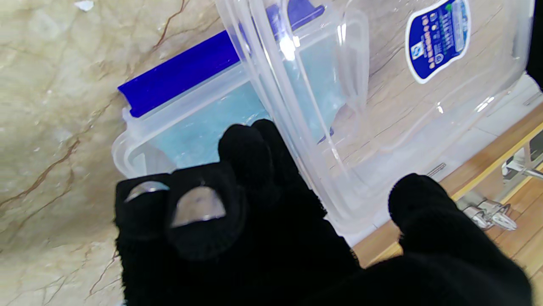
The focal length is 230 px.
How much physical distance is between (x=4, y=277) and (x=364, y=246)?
0.46 m

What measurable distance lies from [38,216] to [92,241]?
0.07 m

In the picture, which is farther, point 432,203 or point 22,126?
point 22,126

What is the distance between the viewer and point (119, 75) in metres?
0.17

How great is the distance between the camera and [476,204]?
0.39 m

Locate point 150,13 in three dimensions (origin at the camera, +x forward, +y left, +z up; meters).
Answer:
(0.159, 0.084, 0.096)

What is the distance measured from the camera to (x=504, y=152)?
453 millimetres

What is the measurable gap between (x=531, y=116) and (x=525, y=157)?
156 millimetres

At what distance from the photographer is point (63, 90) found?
0.529 feet

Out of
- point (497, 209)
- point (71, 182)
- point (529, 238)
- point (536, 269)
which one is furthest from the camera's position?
point (497, 209)

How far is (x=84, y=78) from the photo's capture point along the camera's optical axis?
0.16 metres

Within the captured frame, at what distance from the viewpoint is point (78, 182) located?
20.8 centimetres

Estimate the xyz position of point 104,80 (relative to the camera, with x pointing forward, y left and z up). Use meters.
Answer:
(0.170, 0.123, 0.053)

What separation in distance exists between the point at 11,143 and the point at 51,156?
0.03 meters

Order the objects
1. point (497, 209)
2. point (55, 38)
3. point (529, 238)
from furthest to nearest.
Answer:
point (497, 209) → point (529, 238) → point (55, 38)

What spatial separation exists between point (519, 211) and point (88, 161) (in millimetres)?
588

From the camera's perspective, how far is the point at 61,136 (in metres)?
0.18

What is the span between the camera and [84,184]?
212 millimetres

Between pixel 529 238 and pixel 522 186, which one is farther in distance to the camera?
pixel 522 186

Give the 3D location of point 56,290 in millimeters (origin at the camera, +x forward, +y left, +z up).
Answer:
(276, 262, -168)

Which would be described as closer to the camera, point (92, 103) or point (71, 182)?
point (92, 103)

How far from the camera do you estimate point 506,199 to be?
0.38 meters
